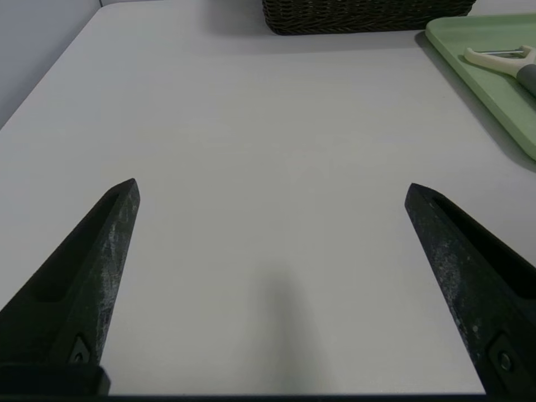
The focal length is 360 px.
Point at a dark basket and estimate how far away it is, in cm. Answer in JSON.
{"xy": [297, 17], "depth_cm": 41.5}
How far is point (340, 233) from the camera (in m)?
0.22
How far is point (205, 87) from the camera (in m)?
0.36
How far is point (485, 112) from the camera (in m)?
0.30
